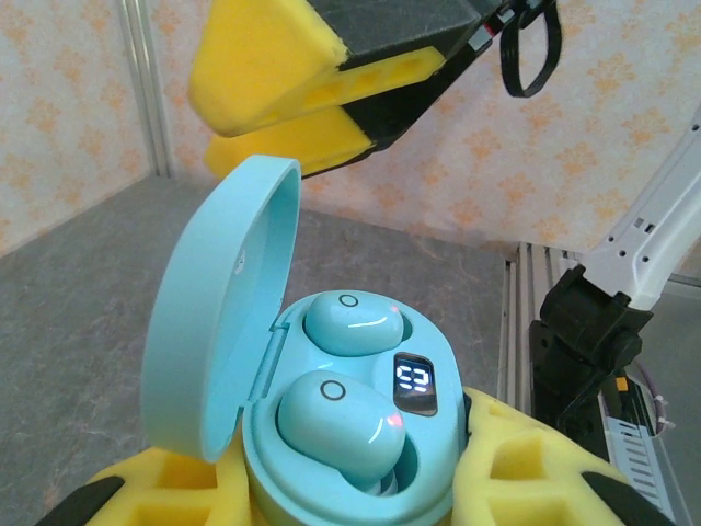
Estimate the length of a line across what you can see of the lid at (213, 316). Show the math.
True size ≈ 4.7 cm
Edge pixels: (169, 449), (266, 157)
Apparent size = sqrt((266 - 169)^2 + (449 - 157)^2) = 308 px
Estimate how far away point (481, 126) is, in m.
0.68
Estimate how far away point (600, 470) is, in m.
0.06
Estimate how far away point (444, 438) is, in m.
0.07
